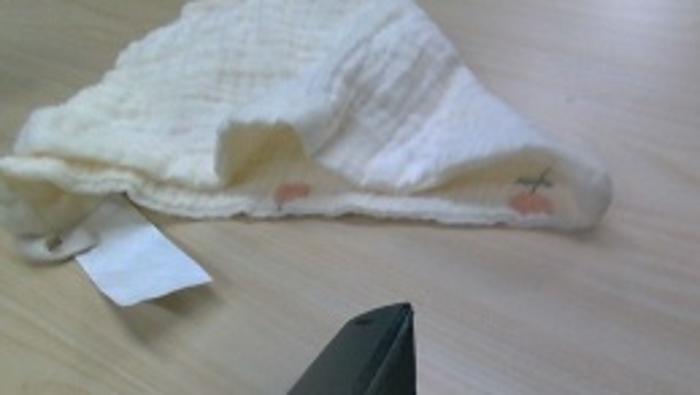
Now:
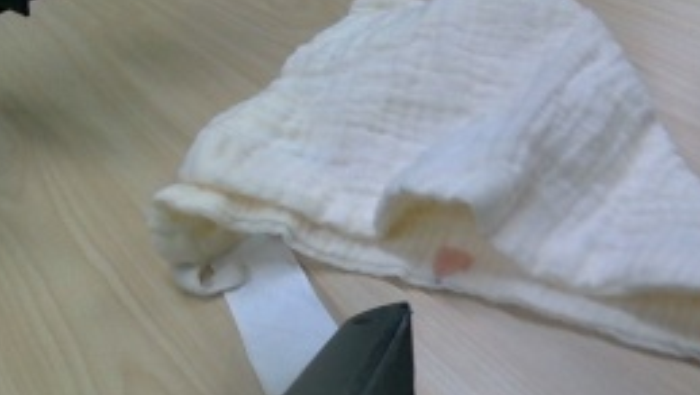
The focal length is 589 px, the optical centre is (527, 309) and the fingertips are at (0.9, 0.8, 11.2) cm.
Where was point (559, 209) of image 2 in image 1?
[380, 134]
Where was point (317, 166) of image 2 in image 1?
[159, 137]
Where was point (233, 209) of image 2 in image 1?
[74, 172]
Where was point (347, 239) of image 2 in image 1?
[193, 192]
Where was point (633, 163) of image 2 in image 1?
[444, 96]
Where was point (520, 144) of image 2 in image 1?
[334, 78]
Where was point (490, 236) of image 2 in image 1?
[317, 156]
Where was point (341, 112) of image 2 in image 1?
[177, 88]
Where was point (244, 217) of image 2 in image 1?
[86, 179]
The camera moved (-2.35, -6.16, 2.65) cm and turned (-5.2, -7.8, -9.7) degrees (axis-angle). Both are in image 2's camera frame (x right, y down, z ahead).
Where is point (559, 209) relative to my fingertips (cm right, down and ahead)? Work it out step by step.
In image 1: (380, 134)
Lens distortion: small
Corrected for the turn = (380, 134) rotated by (5.2, 7.8, 9.7) degrees = (495, 63)
Parallax in y = 63 - 209 = -146 px
Pixels from centre = 63 - 309 = -246 px
Depth = (focal length × move down - pixels from centre × move ahead) / parallax = (589 × (-6.16) - (-246) × 2.65) / (-146) = (-3628.24 - (-651.9)) / (-146) = -2976.34 / (-146) = 20.4 cm
Right of the camera = (x - centre x) × depth / focal length = (559 - 527) × 20.4 / 589 = 1.1 cm
Down from the camera = (y - centre y) × depth / focal length = (209 - 309) × 20.4 / 589 = -3.5 cm
Offset = (right, down, depth) - fingertips = (1.1, -3.5, 20.4) - (0.9, 0.8, 11.2) = (0.2, -4.3, 9.2) cm
Between the fingers? no
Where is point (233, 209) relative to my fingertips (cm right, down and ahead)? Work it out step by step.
In image 1: (74, 172)
Lens distortion: small
Corrected for the turn = (74, 172) rotated by (5.2, 7.8, 9.7) degrees = (210, 64)
Parallax in y = 64 - 209 = -145 px
Pixels from centre = 64 - 309 = -245 px
Depth = (focal length × move down - pixels from centre × move ahead) / parallax = (589 × (-6.16) - (-245) × 2.65) / (-145) = (-3628.24 - (-649.25)) / (-145) = -2978.99 / (-145) = 20.5 cm
Right of the camera = (x - centre x) × depth / focal length = (233 - 527) × 20.5 / 589 = -10.2 cm
Down from the camera = (y - centre y) × depth / focal length = (209 - 309) × 20.5 / 589 = -3.5 cm
Offset = (right, down, depth) - fingertips = (-10.2, -3.5, 20.5) - (0.9, 0.8, 11.2) = (-11.1, -4.3, 9.3) cm
Between the fingers? no
